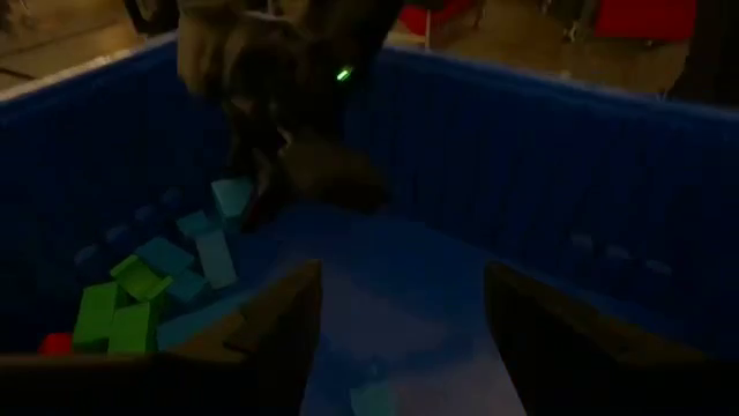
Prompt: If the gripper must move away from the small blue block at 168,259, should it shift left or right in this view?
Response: Right.

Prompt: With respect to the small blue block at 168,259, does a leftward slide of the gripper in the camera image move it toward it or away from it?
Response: Toward it.

